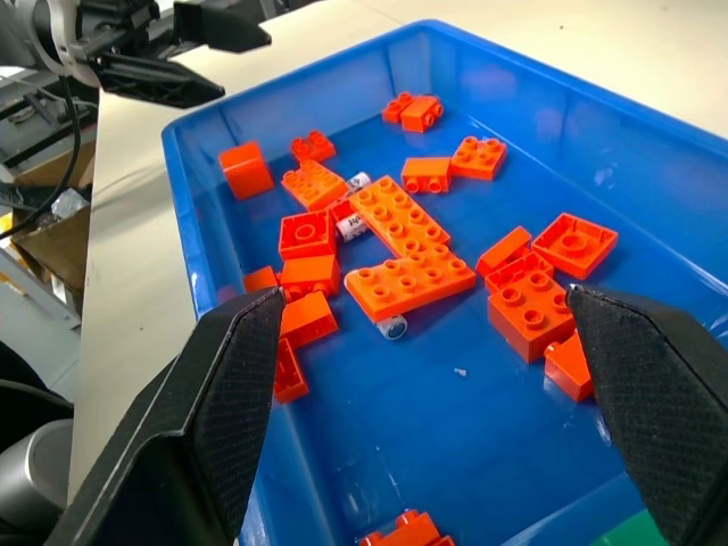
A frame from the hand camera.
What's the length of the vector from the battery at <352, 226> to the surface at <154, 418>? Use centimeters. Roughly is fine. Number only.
22
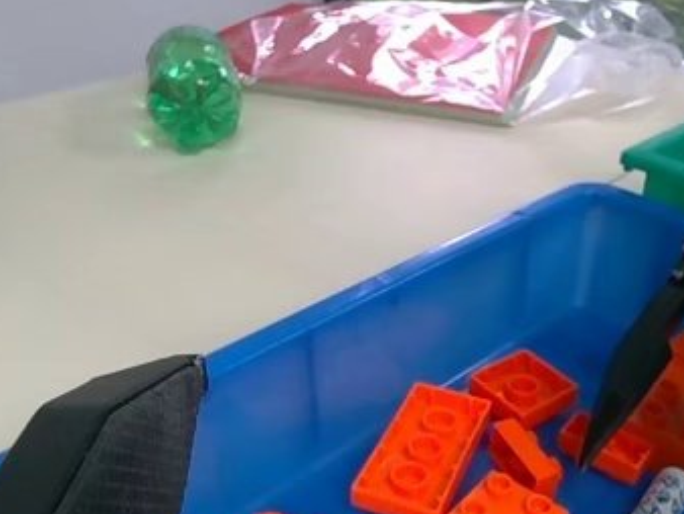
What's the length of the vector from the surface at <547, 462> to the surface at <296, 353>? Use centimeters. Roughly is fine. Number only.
9
